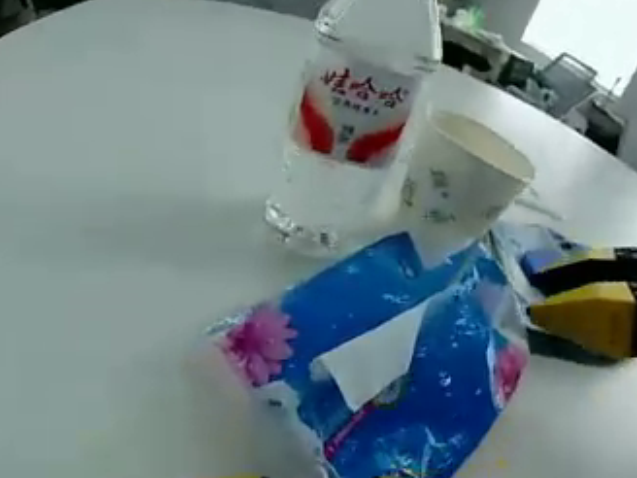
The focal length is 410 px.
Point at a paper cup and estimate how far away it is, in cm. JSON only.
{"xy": [465, 171], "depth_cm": 21.1}
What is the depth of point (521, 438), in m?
0.175
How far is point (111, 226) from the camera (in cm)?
19.4
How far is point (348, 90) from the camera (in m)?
0.168
